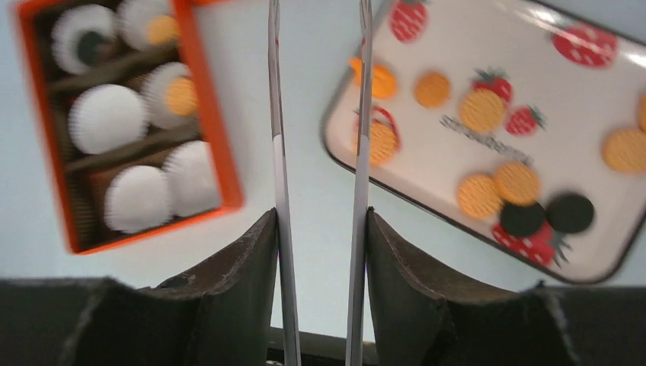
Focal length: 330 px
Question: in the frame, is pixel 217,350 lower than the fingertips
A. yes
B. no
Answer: A

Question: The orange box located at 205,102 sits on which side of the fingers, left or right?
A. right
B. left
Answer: B

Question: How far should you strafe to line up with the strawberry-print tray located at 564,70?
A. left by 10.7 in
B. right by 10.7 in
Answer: B

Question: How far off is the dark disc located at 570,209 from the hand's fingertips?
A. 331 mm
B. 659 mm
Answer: A

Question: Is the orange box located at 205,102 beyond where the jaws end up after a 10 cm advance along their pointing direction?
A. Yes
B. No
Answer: A

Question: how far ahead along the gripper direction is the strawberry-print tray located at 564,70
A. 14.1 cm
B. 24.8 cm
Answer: B

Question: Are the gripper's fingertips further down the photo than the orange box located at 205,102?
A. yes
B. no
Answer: A

